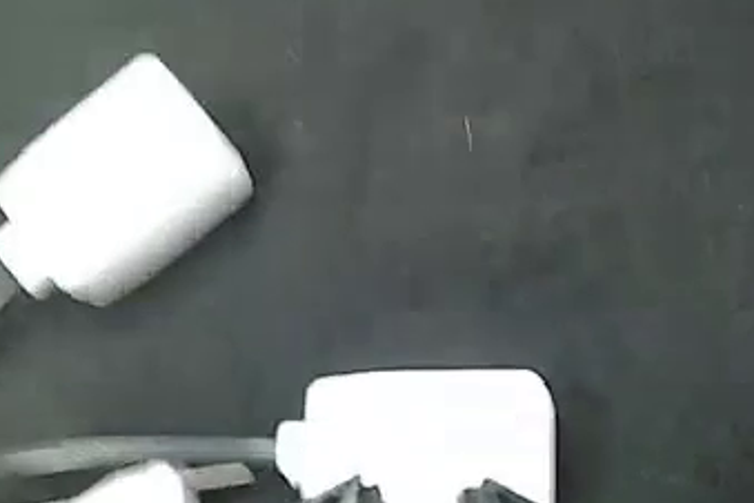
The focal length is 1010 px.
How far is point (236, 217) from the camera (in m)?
0.238
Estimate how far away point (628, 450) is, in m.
0.214
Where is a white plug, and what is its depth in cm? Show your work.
Location: (132, 176)
Endpoints: (12, 272), (207, 116)
Size in the image = sqrt((207 - 12)^2 + (272 - 116)^2) = 250 px
Actual size ≈ 5.7 cm
Depth = focal length * actual size / size in the image = 1010 * 5.7 / 250 = 23.0 cm
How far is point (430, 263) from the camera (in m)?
0.229
